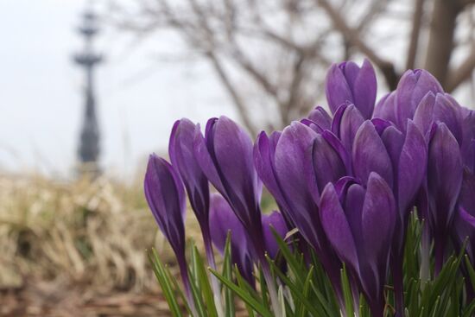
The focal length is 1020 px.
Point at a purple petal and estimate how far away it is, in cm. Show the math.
Pixel: (294, 178)
Endpoints: (292, 123), (310, 243)
Apparent size = √((310 − 292)² + (243 − 123)²) = 121 px
True size ≈ 4.8 cm
Depth = focal length × true size ÷ apparent size = 1020 × 4.8 ÷ 121 = 40.5 cm
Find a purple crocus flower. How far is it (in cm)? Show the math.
Pixel: (295, 187)
Endpoints: (275, 134), (340, 298)
Apparent size = √((340 − 275)² + (298 − 134)²) = 176 px
True size ≈ 7.1 cm
Depth = focal length × true size ÷ apparent size = 1020 × 7.1 ÷ 176 = 41.1 cm
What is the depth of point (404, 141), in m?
0.411
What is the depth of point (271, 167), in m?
0.417
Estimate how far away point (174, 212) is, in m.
0.473
